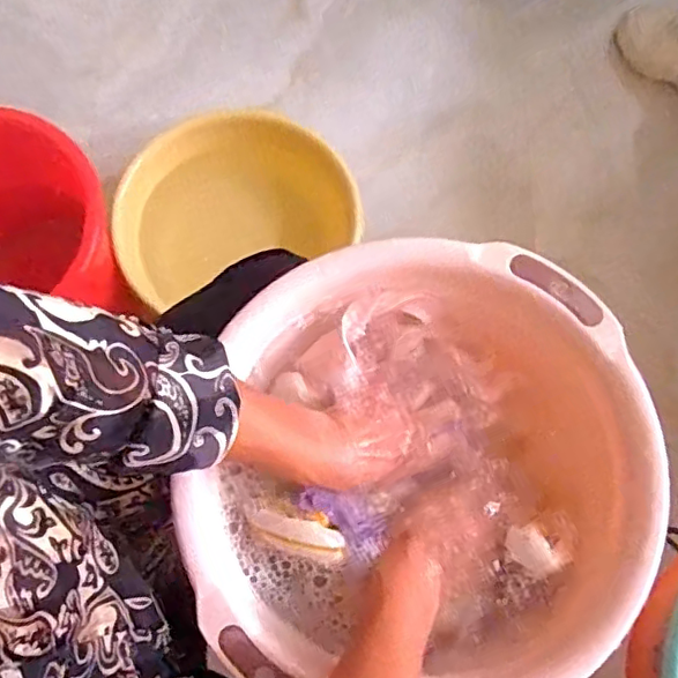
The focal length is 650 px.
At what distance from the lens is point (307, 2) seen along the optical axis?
4.293 feet

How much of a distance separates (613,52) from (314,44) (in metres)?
0.583

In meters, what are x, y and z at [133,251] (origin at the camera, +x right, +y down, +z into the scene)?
(-0.323, -0.136, 1.036)

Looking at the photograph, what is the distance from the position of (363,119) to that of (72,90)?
1.764 ft

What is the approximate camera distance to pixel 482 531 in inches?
19.91

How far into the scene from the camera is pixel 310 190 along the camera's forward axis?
1.053m

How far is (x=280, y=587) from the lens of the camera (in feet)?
1.632

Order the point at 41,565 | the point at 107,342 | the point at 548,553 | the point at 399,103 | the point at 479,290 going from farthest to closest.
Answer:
1. the point at 399,103
2. the point at 479,290
3. the point at 548,553
4. the point at 107,342
5. the point at 41,565

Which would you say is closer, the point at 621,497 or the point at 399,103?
the point at 621,497

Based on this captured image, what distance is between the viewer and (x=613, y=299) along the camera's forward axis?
1176 millimetres

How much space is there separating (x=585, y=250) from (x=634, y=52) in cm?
40.9

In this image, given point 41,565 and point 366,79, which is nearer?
point 41,565

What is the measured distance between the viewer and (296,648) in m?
0.475

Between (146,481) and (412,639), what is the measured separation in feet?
0.816

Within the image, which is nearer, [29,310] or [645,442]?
[29,310]

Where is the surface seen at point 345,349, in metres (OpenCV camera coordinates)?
(0.006, 0.009, 0.555)

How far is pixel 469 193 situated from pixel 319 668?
942 millimetres

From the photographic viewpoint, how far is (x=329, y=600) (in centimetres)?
49.6

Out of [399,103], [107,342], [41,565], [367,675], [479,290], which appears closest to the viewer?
[41,565]

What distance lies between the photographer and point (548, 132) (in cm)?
124.0

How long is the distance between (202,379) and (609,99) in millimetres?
1157

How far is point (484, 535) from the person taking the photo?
50.4 centimetres

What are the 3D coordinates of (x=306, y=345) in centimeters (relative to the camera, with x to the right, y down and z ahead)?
(-2.8, 0.7, 55.6)
